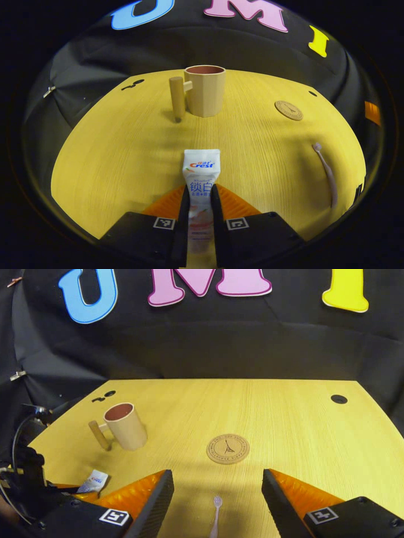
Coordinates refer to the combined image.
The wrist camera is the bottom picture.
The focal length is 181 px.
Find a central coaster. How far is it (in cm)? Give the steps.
Position in the image: (228, 449)
Edge pixels: (207, 449), (249, 449)
Apparent size = 249 − 207 = 42 px
Real size ≈ 8.4 cm
Depth = focal length × real size / apparent size = 181 × 8.4 / 42 = 36.2 cm
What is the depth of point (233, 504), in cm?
23.0
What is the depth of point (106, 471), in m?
0.298
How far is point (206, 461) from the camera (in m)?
0.320
